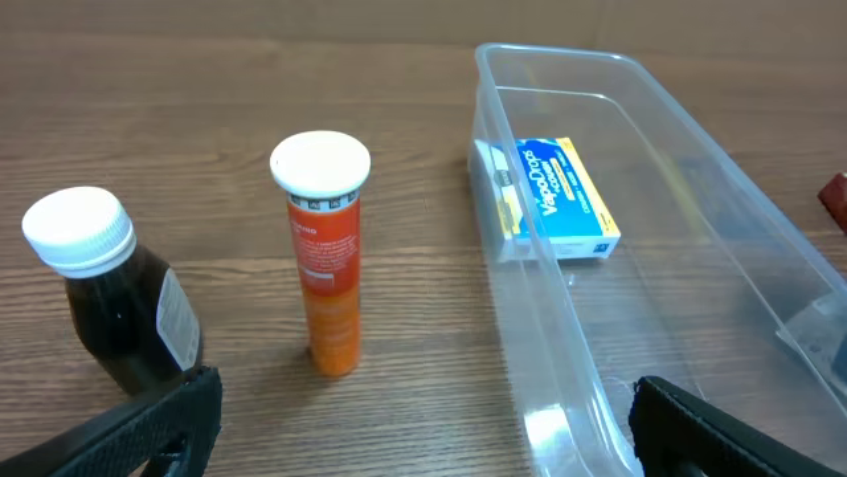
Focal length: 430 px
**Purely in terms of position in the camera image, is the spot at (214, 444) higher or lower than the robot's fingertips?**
Lower.

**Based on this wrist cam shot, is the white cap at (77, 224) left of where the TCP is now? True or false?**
True.

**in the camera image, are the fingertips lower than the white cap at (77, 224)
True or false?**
True.

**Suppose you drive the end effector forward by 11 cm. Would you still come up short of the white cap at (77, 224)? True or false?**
False.

